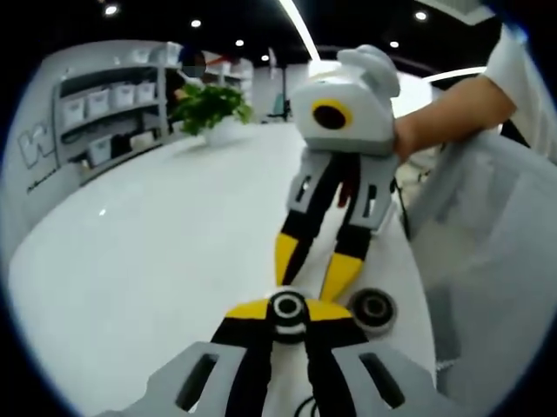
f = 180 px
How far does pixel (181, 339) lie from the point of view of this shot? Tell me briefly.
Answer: It's roughly 0.104 m from the lens.
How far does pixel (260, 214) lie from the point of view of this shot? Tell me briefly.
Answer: It's roughly 0.261 m from the lens.
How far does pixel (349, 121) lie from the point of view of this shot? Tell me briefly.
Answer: It's roughly 0.105 m from the lens.
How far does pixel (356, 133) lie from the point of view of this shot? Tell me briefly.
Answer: It's roughly 0.111 m from the lens.
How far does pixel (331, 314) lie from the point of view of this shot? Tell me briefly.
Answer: It's roughly 0.084 m from the lens.
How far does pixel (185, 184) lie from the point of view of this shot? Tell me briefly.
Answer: It's roughly 0.368 m from the lens.
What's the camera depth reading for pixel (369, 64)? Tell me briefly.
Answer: About 0.081 m.
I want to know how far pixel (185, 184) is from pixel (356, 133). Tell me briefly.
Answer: Best guess: 0.372 m.
